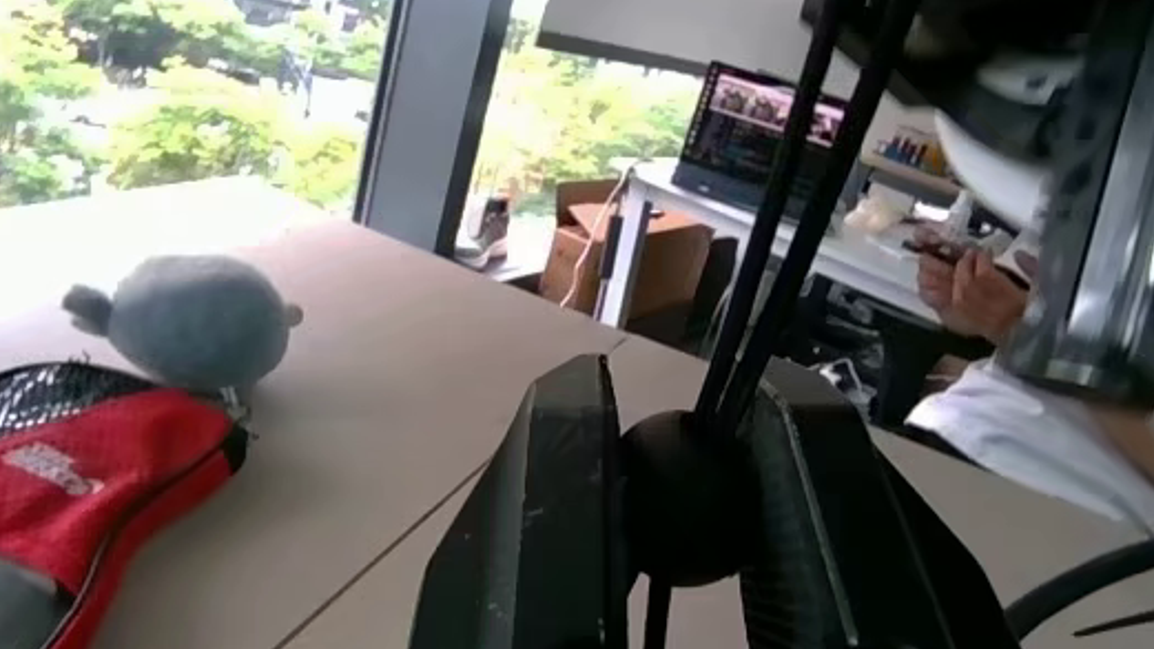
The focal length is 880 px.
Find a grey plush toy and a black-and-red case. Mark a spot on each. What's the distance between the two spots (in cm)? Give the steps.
Grey plush toy: at (191, 317), depth ≈ 40.4 cm
Black-and-red case: at (27, 539), depth ≈ 27.9 cm
Gap in the image plane ≈ 7.2 cm
Depth gap = 40.4 − 27.9 = 12.5 cm
Straight-line distance = √(gap in the image plane² + depth gap²) = √(7.2² + 12.5²) = 14.4 cm
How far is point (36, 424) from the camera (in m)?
0.32
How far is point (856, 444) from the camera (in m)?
0.08
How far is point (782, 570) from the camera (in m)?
0.07
